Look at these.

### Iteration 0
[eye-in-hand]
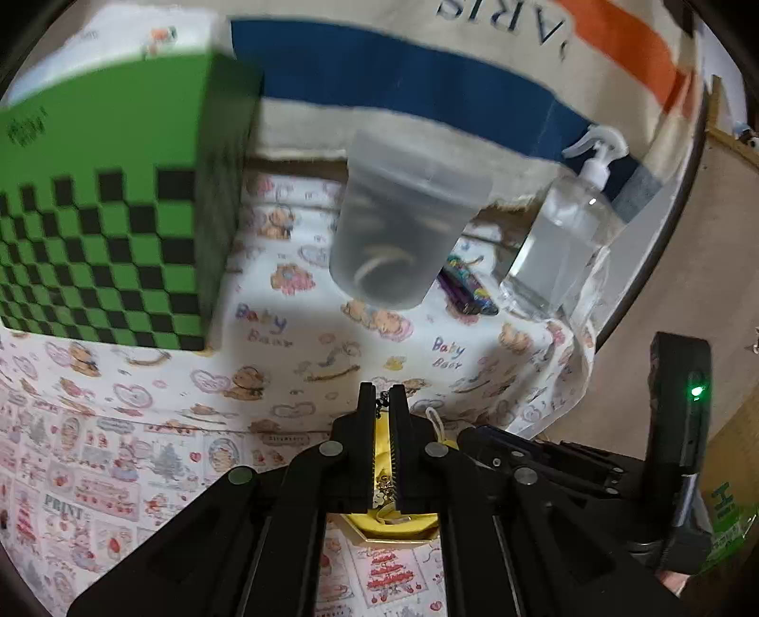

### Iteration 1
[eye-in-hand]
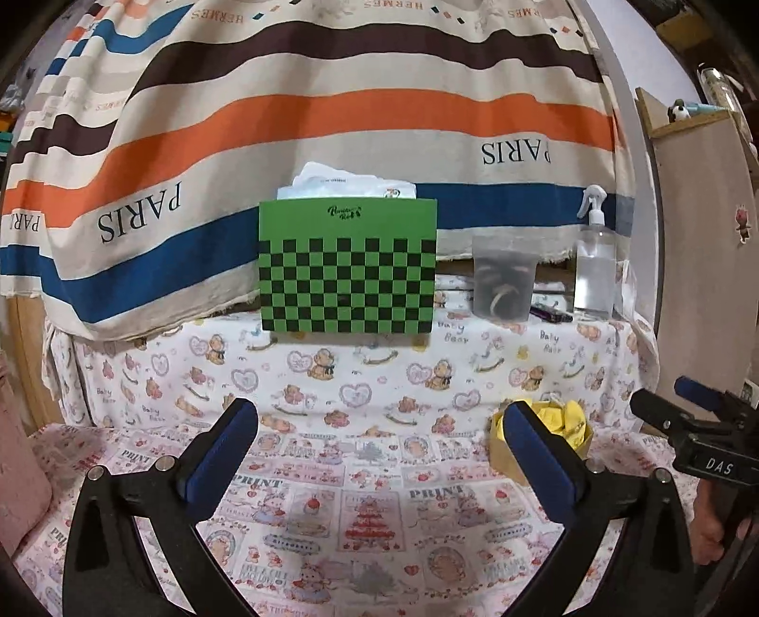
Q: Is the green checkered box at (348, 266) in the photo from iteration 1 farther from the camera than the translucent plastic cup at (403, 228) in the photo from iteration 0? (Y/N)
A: Y
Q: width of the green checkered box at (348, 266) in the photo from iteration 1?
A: about 17.2 centimetres
